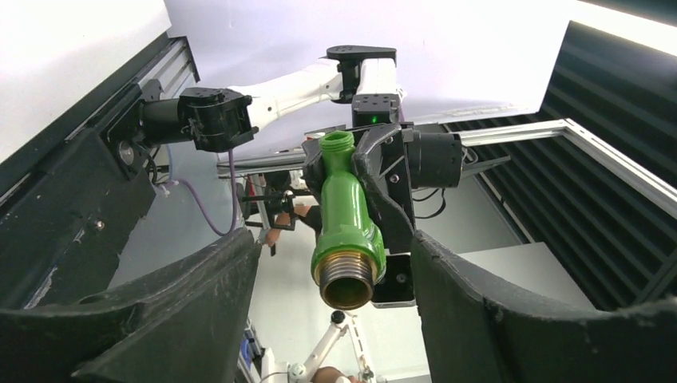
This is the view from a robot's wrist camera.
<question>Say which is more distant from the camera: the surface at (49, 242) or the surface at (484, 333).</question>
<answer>surface at (49, 242)</answer>
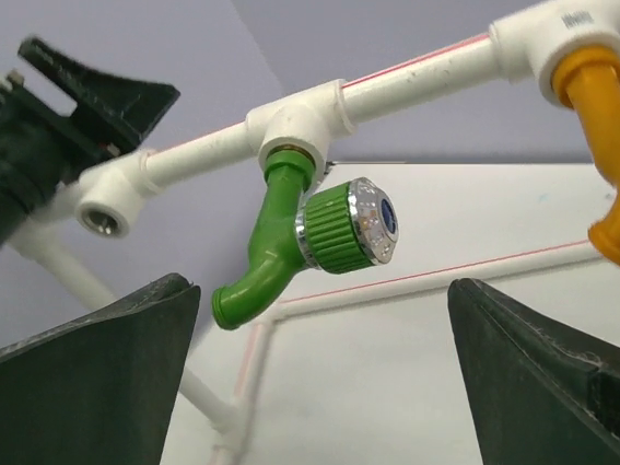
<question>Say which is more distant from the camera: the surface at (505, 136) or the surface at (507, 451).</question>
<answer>surface at (505, 136)</answer>
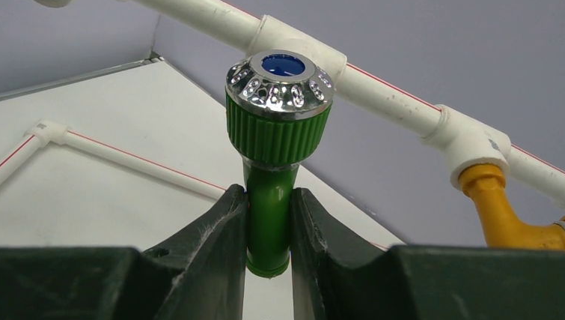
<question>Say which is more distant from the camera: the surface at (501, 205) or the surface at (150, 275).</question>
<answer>surface at (501, 205)</answer>
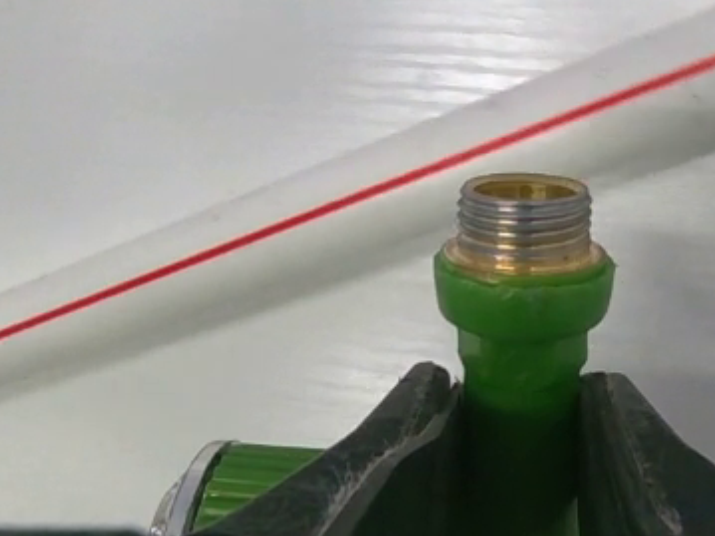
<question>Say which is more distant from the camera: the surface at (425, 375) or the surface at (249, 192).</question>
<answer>surface at (249, 192)</answer>
